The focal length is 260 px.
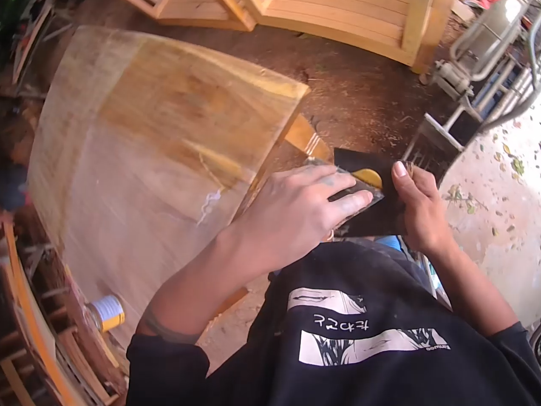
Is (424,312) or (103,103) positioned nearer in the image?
(424,312)

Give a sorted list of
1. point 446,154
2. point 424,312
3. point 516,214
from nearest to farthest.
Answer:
point 424,312 → point 516,214 → point 446,154

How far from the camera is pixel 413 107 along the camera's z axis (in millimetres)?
1055

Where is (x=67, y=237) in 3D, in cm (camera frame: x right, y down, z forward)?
(-82.3, 12.3, 81.2)

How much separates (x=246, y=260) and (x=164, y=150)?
505mm

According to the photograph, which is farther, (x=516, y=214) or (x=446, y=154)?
(x=446, y=154)

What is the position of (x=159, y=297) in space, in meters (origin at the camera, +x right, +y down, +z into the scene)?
(-0.126, 0.103, 0.261)

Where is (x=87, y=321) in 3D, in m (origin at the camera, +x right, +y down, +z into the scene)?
(-0.567, 0.346, 0.592)

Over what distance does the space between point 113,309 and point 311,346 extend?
0.696m

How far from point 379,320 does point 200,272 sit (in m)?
0.210

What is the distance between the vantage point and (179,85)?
0.605m

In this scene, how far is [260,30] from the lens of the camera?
4.239ft

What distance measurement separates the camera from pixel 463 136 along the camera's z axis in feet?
3.555

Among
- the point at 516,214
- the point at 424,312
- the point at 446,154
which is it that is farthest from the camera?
the point at 446,154

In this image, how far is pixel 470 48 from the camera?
561 millimetres

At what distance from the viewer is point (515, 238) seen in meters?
0.670

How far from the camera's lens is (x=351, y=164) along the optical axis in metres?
0.305

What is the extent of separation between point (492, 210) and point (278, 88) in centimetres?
86.3

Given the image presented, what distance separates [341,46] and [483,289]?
1.298 metres

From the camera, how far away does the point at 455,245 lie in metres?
0.235

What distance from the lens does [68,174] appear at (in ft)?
2.632

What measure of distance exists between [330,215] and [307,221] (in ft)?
0.064
